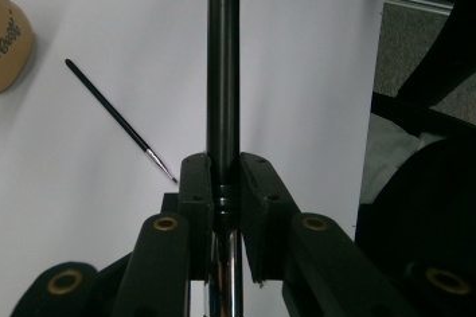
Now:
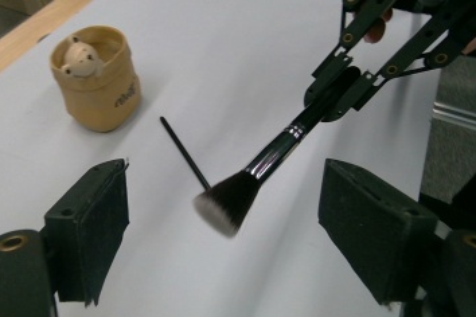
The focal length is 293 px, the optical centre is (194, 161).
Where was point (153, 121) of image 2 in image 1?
[58, 66]
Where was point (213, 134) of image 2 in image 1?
[135, 72]
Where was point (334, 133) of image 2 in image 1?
[277, 46]
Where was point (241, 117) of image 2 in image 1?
[166, 43]
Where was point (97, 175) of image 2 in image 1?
on the gripper
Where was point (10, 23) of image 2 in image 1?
out of view
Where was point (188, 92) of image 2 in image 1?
[96, 18]
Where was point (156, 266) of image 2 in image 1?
[97, 243]
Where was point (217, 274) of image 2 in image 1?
hidden
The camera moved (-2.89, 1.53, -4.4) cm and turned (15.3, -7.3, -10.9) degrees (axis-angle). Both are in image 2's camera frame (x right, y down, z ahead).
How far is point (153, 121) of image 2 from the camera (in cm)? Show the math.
In image 1: (58, 66)
Lens distortion: small
Without the rotation = (58, 66) rotated by (-15.3, 7.3, 10.9) degrees = (118, 131)
Disparity in x = 118 - 153 = -35 px
Pixels from centre = 118 - 194 = -76 px
Depth = (focal length * move right - pixels from centre * move ahead) / disparity = (293 * (-2.89) - (-76) * (-4.4)) / (-35) = (-846.77 - 334.4) / (-35) = -1181.17 / (-35) = 33.7 cm
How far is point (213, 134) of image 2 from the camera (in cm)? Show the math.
In image 1: (135, 72)
Lens distortion: small
Without the rotation = (135, 72) rotated by (-15.3, 7.3, 10.9) degrees = (184, 148)
Disparity in x = 184 - 213 = -29 px
Pixels from centre = 184 - 194 = -10 px
Depth = (focal length * move right - pixels from centre * move ahead) / disparity = (293 * (-2.89) - (-10) * (-4.4)) / (-29) = (-846.77 - 44) / (-29) = -890.77 / (-29) = 30.7 cm
